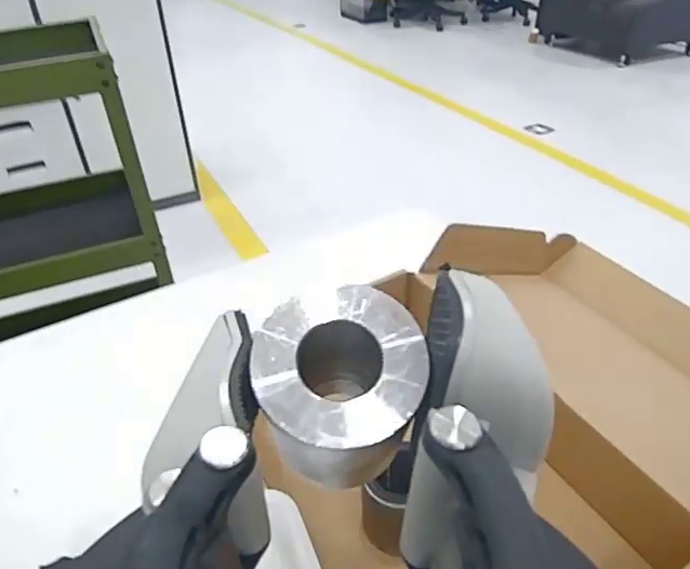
<question>quick q: the yellow lines near <669, 210> farther from cam than the shiny floor near <440, 121>?</question>
<answer>No</answer>
<question>The shiny floor near <440, 121> and the green metal shelf near <5, 92>: distance? [m] Leave out the unit.</question>
<answer>2.00</answer>
<question>camera to the green metal shelf near <5, 92> distance pls
[m] Leave out the unit.</question>
<answer>0.76</answer>
